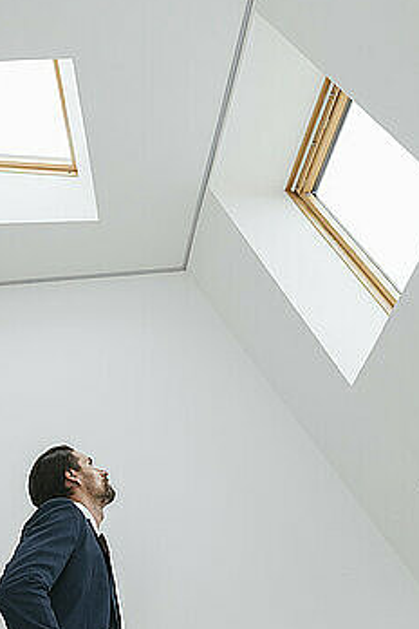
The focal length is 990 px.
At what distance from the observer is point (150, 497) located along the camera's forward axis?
391 centimetres

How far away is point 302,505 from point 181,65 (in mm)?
1738

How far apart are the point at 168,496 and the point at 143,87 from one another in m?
1.59

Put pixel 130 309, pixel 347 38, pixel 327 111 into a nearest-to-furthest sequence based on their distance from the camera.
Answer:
pixel 347 38 < pixel 327 111 < pixel 130 309

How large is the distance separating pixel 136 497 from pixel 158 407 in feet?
1.32

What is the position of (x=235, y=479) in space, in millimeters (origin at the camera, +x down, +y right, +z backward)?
(657, 104, -3953)

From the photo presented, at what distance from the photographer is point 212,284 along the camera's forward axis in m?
4.27

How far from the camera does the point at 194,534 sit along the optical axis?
3.84 m

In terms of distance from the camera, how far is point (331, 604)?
366cm

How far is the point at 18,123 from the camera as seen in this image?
4.34m

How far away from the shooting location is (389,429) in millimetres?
3376

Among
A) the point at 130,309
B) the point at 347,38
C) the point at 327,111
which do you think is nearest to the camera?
the point at 347,38

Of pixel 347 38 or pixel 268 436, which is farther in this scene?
pixel 268 436

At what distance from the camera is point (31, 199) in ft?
13.7

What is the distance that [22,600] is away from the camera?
2006 mm

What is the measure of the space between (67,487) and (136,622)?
4.74 ft

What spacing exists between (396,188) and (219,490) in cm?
138

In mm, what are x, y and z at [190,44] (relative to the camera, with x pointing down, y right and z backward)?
(-905, -63, -3277)

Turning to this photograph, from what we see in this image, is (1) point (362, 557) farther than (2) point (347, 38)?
Yes

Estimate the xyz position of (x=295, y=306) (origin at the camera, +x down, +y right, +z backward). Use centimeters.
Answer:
(-3, 31, -362)

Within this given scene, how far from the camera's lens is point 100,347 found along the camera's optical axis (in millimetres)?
4273

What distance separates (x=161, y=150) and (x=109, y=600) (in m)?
1.93

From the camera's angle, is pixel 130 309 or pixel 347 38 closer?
pixel 347 38
